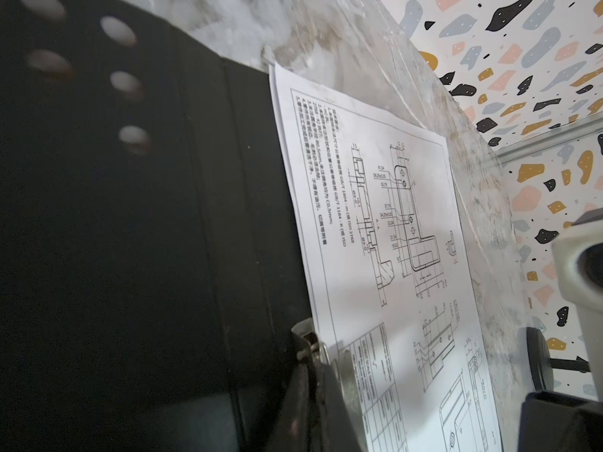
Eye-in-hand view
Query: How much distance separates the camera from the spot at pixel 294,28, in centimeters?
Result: roughly 14.2 cm
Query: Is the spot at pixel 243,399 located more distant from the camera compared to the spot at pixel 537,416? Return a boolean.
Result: false
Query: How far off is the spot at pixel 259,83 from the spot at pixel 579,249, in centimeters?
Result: roughly 14.4 cm
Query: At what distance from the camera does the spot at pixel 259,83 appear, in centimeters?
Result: roughly 11.2 cm
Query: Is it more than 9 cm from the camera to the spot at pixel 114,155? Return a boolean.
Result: false
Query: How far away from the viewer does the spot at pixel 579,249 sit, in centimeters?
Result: roughly 9.3 cm
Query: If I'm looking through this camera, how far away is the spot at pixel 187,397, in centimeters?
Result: roughly 6.8 cm
